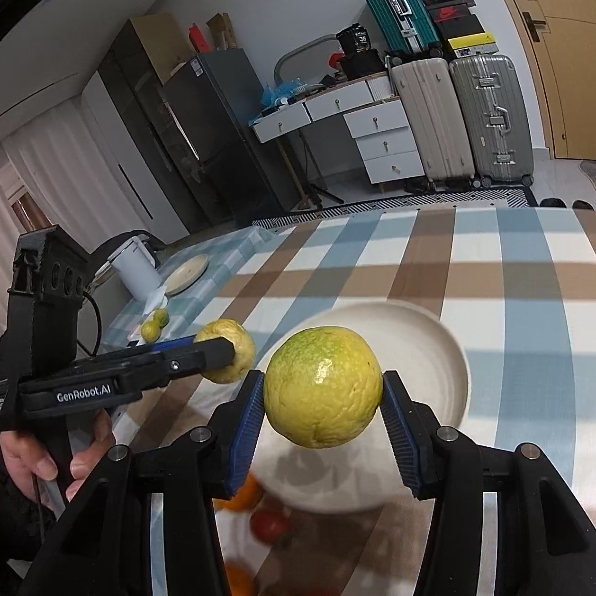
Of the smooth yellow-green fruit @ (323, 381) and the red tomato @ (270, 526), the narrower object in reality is the red tomato.
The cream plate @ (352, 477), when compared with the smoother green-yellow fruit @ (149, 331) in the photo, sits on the right.
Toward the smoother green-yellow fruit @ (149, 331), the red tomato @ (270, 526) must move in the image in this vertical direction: up.
